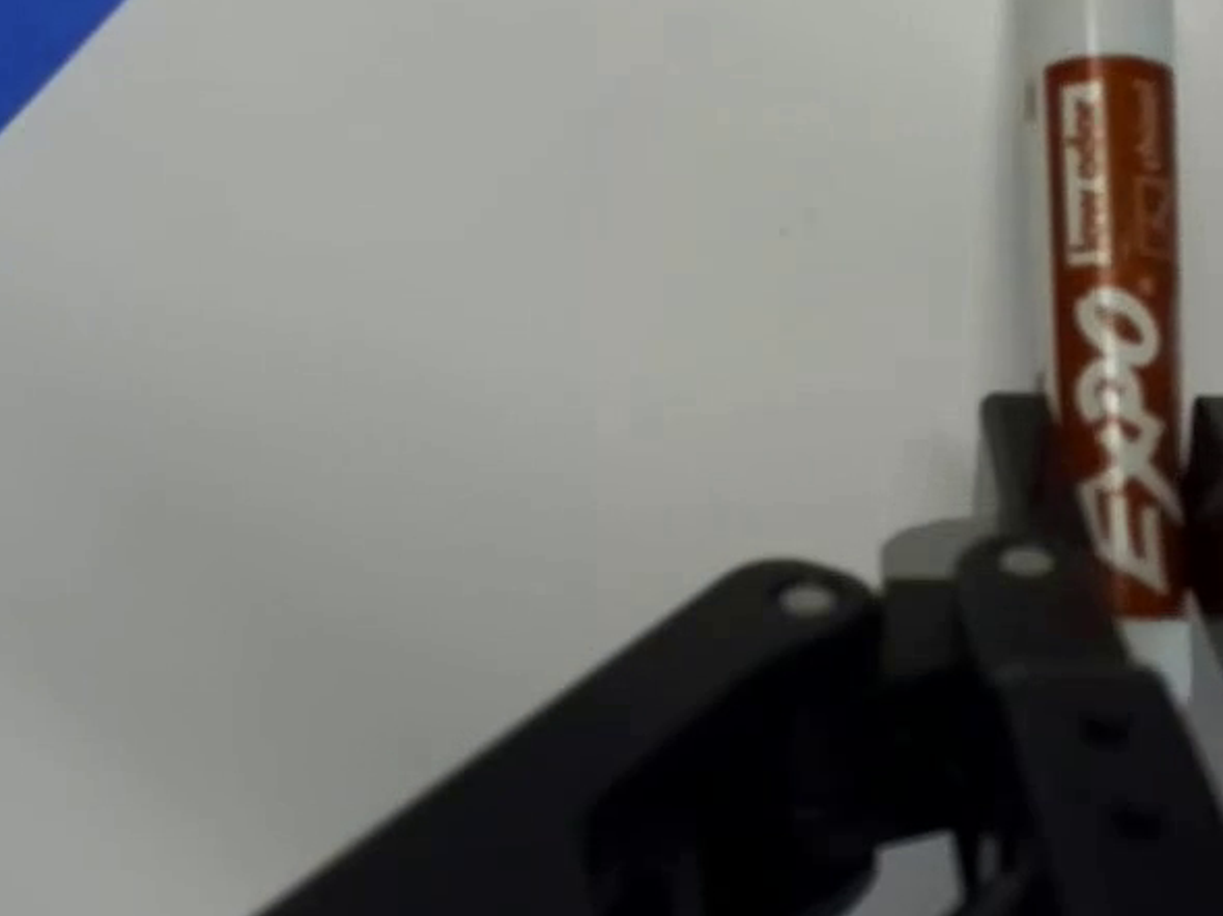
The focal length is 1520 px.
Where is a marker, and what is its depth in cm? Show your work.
Position in the image: (1091, 5)
Edge pixels: (1045, 312), (1177, 308)
Span in the image = sqrt((1177 - 1045)**2 + (312 - 308)**2) = 132 px
True span ~ 1.5 cm
Distance = focal length * true span / span in the image = 1520 * 1.5 / 132 = 17.3 cm
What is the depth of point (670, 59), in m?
0.20
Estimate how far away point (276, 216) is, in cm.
20.3
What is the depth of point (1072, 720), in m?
0.10
